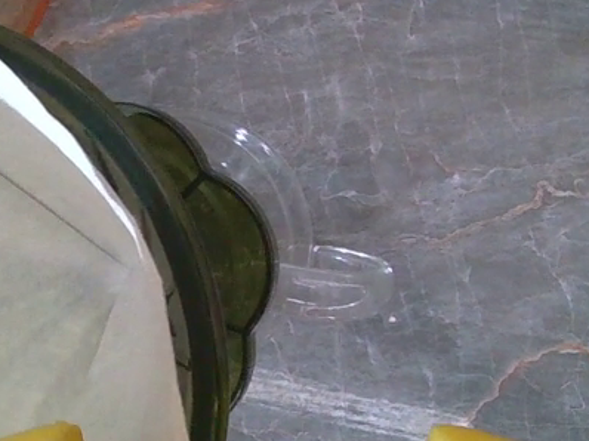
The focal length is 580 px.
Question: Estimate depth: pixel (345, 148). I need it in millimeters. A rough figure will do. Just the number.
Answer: 245

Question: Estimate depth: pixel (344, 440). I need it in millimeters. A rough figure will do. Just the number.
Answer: 256

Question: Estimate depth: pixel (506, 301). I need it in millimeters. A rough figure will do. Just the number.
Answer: 245

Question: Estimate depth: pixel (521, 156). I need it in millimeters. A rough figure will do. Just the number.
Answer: 240

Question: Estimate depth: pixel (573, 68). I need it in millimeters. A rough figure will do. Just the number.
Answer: 236

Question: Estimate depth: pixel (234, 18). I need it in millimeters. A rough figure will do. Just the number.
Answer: 244

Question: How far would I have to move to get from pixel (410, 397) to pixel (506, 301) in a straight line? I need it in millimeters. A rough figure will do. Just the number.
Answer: 58

